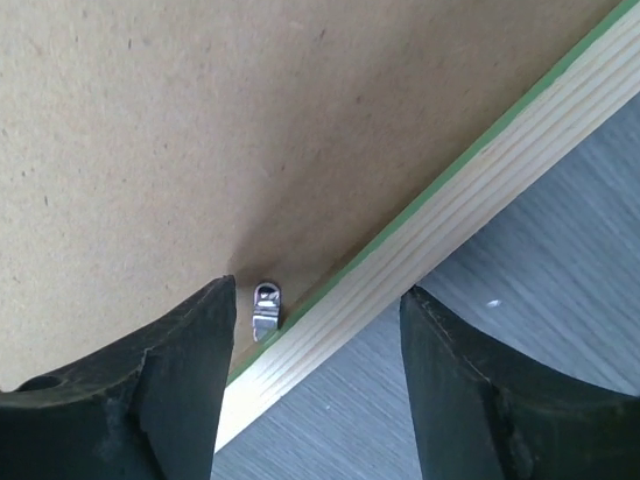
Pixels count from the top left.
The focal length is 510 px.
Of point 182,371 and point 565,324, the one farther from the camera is point 565,324.
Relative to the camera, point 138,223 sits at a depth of fifteen centimetres.
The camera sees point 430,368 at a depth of ten centimetres.
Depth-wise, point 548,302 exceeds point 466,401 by eight centimetres.
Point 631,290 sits fifteen centimetres from the camera.
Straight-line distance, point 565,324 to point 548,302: one centimetre.
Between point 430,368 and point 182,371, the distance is five centimetres.
